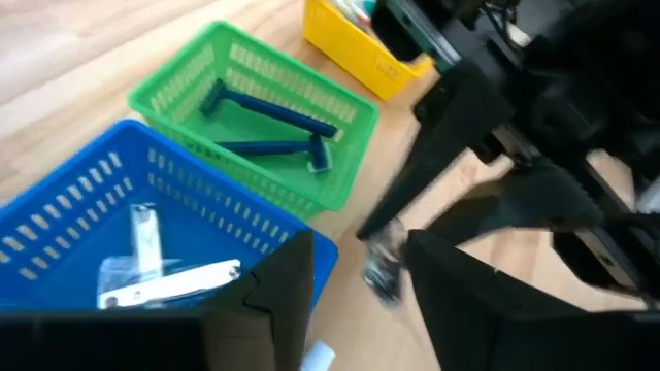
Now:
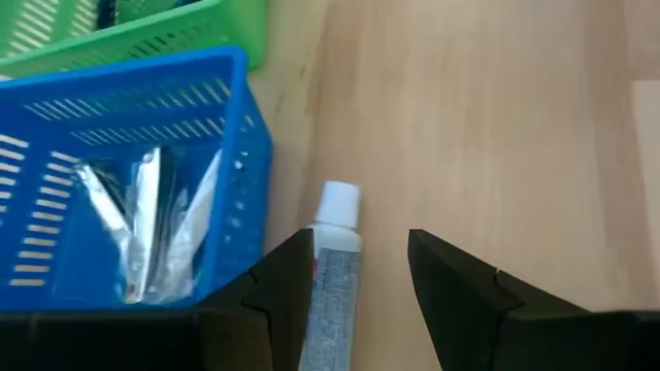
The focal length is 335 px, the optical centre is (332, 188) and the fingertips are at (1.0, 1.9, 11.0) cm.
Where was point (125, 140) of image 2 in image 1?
[173, 198]
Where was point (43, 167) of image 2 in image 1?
[113, 186]
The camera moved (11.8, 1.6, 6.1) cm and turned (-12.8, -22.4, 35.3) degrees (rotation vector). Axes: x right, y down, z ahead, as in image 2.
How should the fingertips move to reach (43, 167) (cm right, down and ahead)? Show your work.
Match in image 1: (113, 186)
Lens distortion: small
With the camera's turn undone = (113, 186) rotated by (12.8, 22.4, -35.3) degrees = (274, 193)
Parallax in x = 274 - 43 = 231 px
Pixels from centre = 274 - 332 = -58 px
Depth = (focal length · move right - pixels from centre · move ahead) / parallax = (335 · 11.8 - (-58) · 6.1) / 231 = (3953 - (-353.8)) / 231 = 4306.8 / 231 = 18.6 cm
Right of the camera ≈ -16.3 cm
Down from the camera ≈ -1.2 cm
Offset = (right, down, depth) - fingertips = (-16.3, -1.2, 18.6) - (1.0, 1.9, 11.0) = (-17.3, -3.1, 7.6) cm
Is that point where the fingertips would close? no
